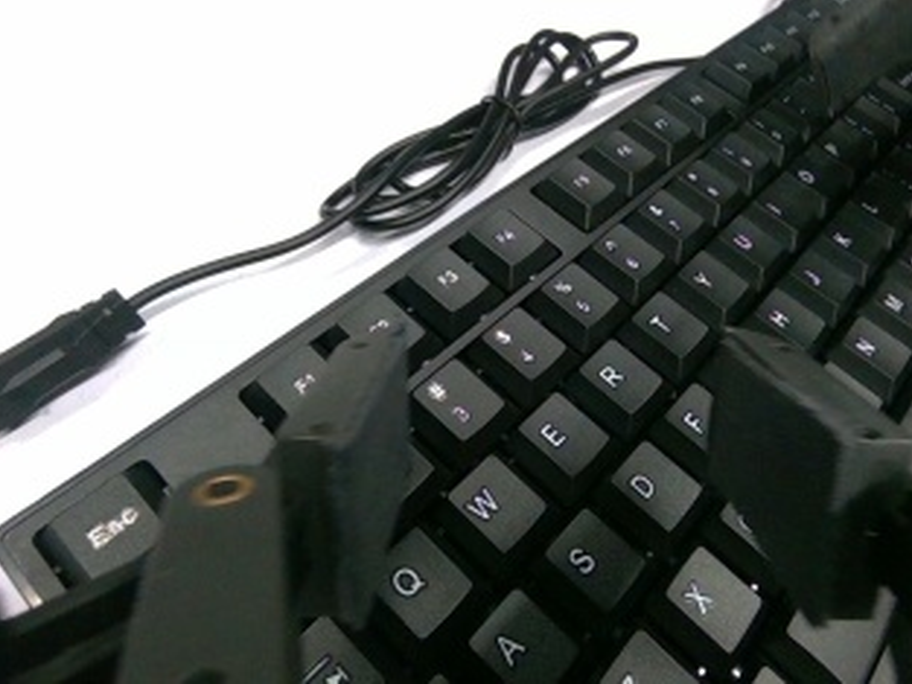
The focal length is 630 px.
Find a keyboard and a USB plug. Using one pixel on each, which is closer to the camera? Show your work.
Keyboard: at (741, 211), depth ~ 17.3 cm
USB plug: at (7, 385), depth ~ 12.4 cm
Compare the depths: 12.4 < 17.3
Closer to the camera: USB plug
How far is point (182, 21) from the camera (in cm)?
21.4
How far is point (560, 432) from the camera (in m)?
0.122
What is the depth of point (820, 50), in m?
0.163
